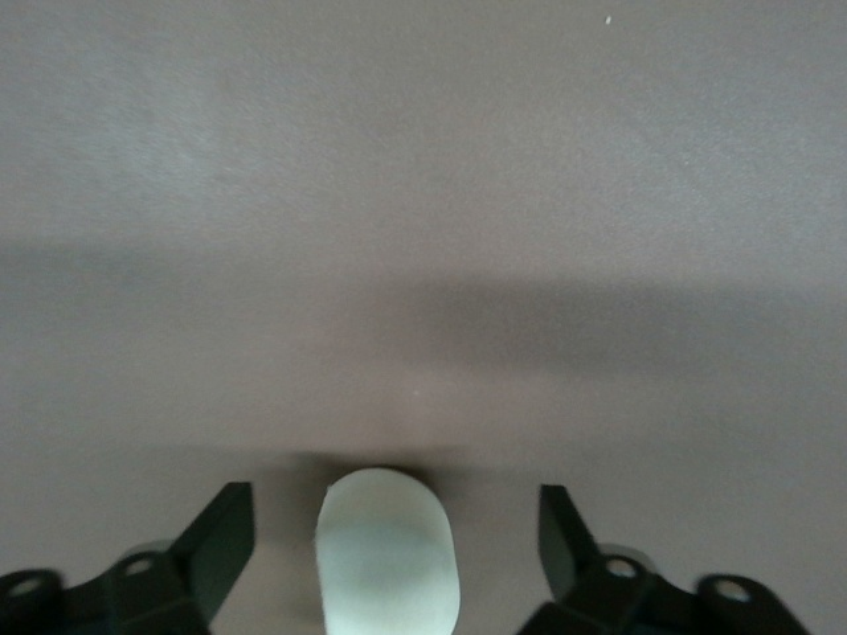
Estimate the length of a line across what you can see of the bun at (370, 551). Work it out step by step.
Physical size ≈ 4.6 cm
Endpoints: (315, 551), (454, 551)
Size in pixels = 454 − 315 = 139 px
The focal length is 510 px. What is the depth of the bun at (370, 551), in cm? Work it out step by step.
Depth = focal length × physical size ÷ size in pixels = 510 × 4.6 ÷ 139 = 16.9 cm
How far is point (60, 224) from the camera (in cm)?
16.5
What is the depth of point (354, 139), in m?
0.164
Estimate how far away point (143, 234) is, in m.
0.167
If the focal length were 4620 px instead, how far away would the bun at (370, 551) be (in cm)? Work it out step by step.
Depth = focal length × physical size ÷ size in pixels = 4620 × 4.6 ÷ 139 = 152.9 cm
